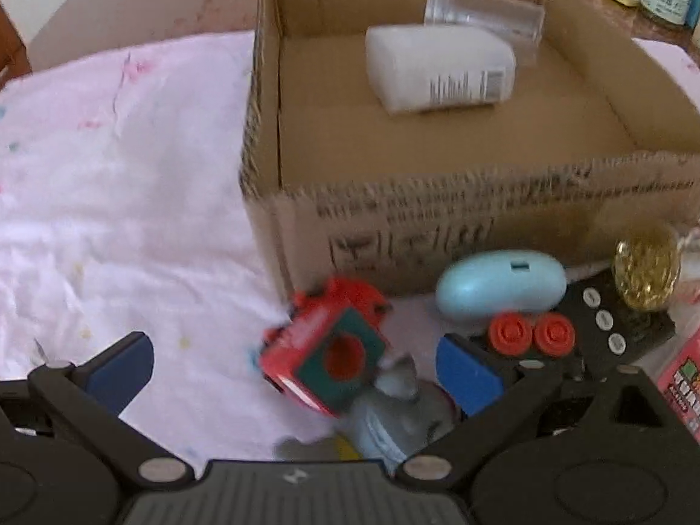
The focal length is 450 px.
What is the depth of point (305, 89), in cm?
30.3
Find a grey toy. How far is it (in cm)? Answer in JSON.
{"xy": [392, 420], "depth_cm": 14.0}
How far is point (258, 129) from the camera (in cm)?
18.4
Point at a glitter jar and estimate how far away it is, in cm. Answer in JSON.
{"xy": [664, 264], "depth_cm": 15.2}
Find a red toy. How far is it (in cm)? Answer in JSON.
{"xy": [325, 354], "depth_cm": 15.0}
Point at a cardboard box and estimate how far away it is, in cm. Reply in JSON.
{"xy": [597, 145], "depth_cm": 24.0}
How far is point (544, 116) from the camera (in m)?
0.259
